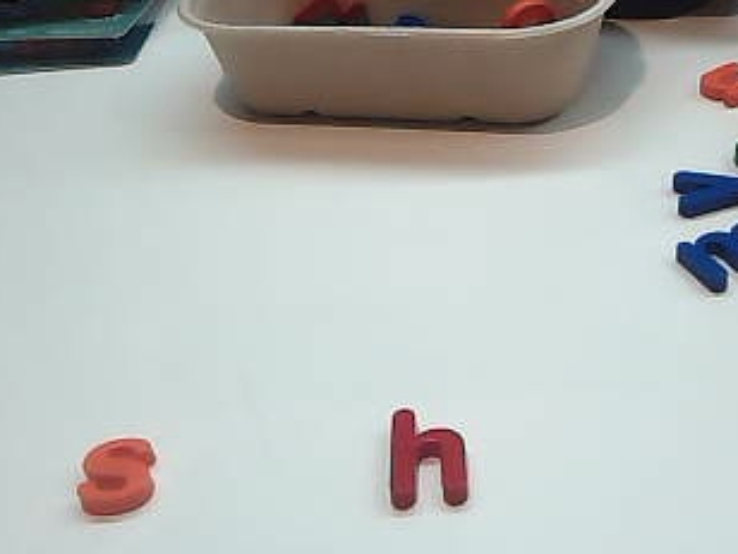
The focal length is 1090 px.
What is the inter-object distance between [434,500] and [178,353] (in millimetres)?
107

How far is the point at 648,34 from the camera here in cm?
49.6

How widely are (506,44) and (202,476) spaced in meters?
0.199

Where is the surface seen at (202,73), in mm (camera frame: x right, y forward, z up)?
(-80, 523, 98)

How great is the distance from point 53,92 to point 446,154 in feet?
0.684

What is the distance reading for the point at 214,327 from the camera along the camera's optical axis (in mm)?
359

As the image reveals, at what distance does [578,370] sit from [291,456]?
87 mm

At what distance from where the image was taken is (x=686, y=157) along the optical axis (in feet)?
1.332

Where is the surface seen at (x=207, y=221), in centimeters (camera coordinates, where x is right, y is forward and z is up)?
(-6.1, 41.2, 2.1)

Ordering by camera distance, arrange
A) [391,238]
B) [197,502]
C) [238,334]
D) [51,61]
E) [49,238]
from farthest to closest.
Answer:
[51,61] → [49,238] → [391,238] → [238,334] → [197,502]

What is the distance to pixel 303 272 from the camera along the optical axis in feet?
1.239

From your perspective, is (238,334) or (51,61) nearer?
(238,334)

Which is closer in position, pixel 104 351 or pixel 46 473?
pixel 46 473

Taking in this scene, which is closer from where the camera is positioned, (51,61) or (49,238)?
(49,238)

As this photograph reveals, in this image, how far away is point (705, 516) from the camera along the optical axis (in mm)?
270

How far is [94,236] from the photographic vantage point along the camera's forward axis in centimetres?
41.5

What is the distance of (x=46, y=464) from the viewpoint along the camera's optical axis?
318 millimetres

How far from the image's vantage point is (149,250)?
402 mm

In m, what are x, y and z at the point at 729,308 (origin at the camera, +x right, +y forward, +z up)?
(0.111, 0.332, -0.010)

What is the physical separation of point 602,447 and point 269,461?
9.1 centimetres

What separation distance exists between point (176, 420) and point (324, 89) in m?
0.177

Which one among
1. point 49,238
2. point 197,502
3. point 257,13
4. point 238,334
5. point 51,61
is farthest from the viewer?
point 51,61

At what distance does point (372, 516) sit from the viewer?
0.935 feet
